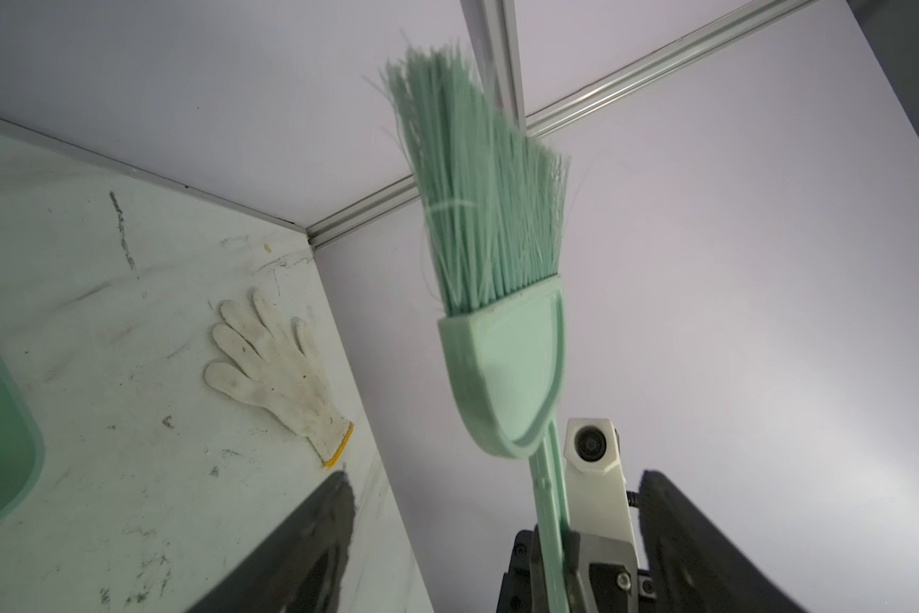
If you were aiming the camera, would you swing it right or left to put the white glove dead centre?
Left.
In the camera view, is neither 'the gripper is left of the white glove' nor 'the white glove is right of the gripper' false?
No.
